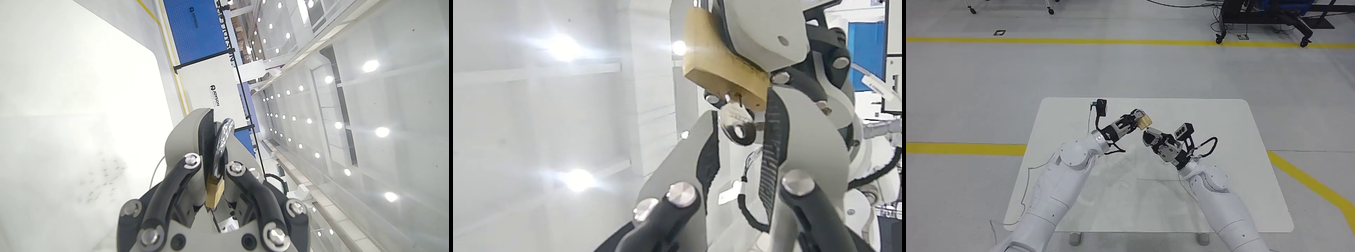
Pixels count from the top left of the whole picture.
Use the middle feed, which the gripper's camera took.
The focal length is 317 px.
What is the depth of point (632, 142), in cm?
424.3
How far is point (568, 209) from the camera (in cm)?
361.6
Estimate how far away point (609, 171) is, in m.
4.044
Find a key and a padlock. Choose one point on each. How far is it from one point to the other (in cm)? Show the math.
Key: at (737, 123), depth ≈ 15.6 cm
Padlock: at (719, 56), depth ≈ 15.2 cm
Difference in the image plane ≈ 3.3 cm
Depth difference = 15.6 − 15.2 = 0.4 cm
Distance = √(difference in the image plane² + depth difference²) = √(3.3² + 0.4²) = 3.3 cm
